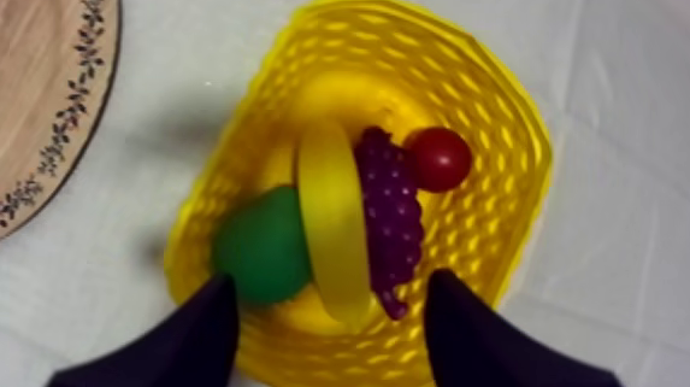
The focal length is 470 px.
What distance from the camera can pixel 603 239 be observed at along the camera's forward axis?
0.39 metres

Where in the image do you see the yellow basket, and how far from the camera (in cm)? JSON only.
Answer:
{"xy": [500, 100], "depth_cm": 27.7}

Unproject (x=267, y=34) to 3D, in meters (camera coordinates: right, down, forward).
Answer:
(-0.055, -0.113, 0.319)

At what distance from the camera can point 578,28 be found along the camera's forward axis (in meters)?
0.38

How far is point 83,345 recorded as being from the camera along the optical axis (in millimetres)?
289

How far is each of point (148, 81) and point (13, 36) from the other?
0.12m

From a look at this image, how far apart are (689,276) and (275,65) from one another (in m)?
0.50

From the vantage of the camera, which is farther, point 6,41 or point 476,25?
point 476,25

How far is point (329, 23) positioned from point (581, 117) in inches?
10.12

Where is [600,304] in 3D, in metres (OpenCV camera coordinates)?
(0.243, 0.107, 0.390)

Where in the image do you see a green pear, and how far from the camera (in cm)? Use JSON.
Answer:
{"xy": [261, 245], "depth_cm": 26.1}

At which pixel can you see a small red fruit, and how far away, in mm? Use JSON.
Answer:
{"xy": [438, 158], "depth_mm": 309}

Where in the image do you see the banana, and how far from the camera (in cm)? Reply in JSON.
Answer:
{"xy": [334, 217], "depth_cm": 26.0}

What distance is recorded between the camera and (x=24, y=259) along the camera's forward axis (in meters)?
0.28

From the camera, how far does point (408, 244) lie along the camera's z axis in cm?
30.2

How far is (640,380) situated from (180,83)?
53.1cm

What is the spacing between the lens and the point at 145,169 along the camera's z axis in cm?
30.1

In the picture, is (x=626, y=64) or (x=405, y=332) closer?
(x=405, y=332)

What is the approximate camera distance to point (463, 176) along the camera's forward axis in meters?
0.31

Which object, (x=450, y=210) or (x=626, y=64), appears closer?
(x=450, y=210)

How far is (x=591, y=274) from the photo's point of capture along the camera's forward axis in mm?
387
